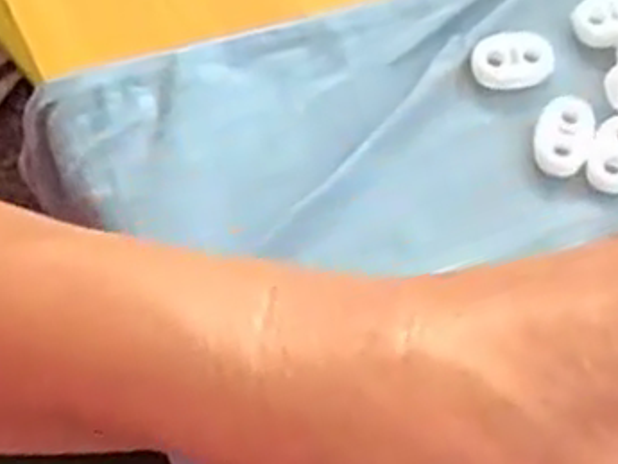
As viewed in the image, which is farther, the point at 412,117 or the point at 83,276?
the point at 412,117

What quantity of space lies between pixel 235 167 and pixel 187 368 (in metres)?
0.117

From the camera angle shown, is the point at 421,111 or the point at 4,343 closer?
the point at 4,343

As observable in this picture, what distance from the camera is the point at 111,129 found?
12.47 inches

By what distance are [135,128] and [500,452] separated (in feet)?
0.544

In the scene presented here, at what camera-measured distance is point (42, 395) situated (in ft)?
0.735

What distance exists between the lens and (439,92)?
0.319 meters

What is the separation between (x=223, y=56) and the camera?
32.3 cm

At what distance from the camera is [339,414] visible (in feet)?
0.631

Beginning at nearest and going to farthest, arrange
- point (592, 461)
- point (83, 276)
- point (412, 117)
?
point (592, 461) < point (83, 276) < point (412, 117)

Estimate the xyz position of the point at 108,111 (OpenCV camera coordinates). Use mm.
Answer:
(-53, -32, 317)

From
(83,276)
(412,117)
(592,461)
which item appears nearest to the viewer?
(592,461)

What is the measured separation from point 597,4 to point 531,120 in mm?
40

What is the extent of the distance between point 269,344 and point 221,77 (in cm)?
13.5

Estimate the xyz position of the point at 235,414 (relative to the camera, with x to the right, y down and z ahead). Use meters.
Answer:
(-0.012, 0.032, 0.204)

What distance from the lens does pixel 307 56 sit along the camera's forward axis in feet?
1.060

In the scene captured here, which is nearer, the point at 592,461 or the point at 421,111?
the point at 592,461

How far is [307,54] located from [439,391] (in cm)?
15.6

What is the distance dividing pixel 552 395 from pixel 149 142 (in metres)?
0.163

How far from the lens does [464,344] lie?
0.630 feet

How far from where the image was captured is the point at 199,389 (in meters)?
0.205

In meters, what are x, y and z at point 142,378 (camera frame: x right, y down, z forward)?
(-0.029, 0.026, 0.210)

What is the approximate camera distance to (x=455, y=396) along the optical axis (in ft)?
0.615
